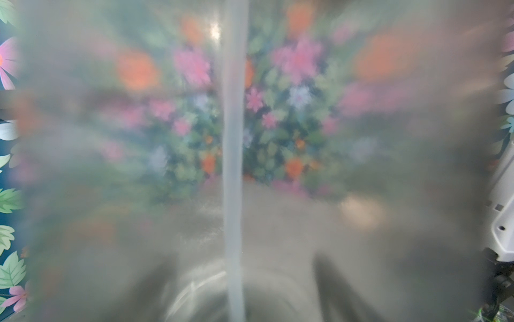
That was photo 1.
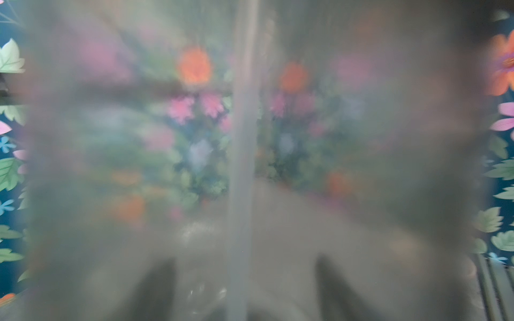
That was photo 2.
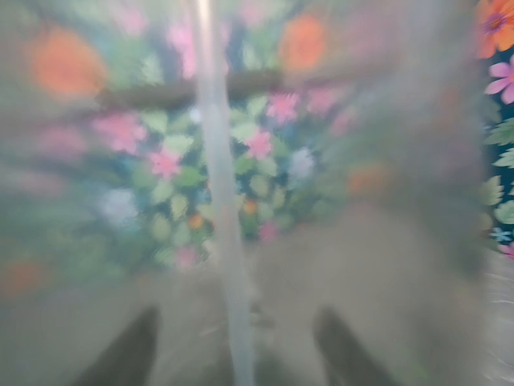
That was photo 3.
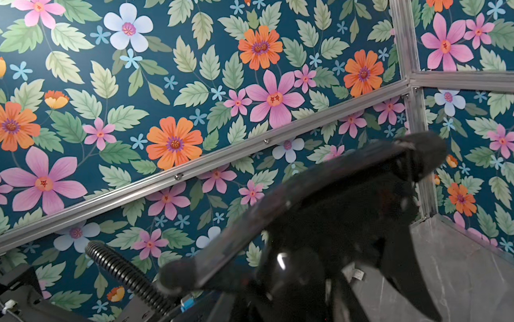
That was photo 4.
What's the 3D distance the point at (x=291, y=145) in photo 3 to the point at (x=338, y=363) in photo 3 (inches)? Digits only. 21.4
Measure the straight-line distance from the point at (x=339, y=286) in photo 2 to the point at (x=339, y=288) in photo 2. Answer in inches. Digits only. 0.1
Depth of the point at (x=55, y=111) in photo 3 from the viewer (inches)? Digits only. 14.7
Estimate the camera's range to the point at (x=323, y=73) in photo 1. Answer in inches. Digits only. 21.4
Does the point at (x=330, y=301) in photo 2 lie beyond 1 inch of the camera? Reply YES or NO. YES
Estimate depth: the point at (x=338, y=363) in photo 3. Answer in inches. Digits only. 2.9
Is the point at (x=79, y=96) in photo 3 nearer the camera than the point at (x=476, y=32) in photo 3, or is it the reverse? point at (x=79, y=96) in photo 3
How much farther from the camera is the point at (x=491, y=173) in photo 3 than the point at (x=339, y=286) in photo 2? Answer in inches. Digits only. 19.2
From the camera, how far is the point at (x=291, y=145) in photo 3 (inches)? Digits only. 23.0
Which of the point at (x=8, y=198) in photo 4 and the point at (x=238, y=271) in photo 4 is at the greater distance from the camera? point at (x=8, y=198) in photo 4
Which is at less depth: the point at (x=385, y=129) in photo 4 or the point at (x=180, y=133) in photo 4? point at (x=180, y=133) in photo 4
